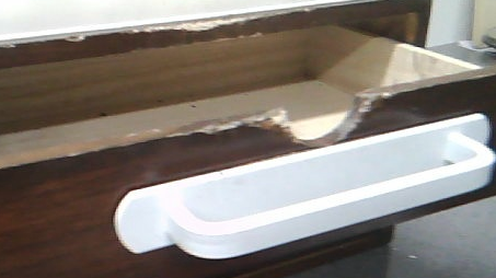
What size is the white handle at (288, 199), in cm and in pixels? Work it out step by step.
True size ≈ 18.0 cm
Edges: (119, 238), (493, 152)
Apparent size = √((493 - 119)² + (238 - 152)²) = 384 px
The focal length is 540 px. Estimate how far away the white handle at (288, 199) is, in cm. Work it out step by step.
Distance from the camera = focal length × true size / apparent size = 540 × 18.0 / 384 = 25.3 cm
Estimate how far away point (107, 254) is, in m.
0.235
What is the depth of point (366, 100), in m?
0.254
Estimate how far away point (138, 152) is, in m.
0.220
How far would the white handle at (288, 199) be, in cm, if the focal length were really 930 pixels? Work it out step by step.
Distance from the camera = focal length × true size / apparent size = 930 × 18.0 / 384 = 43.6 cm
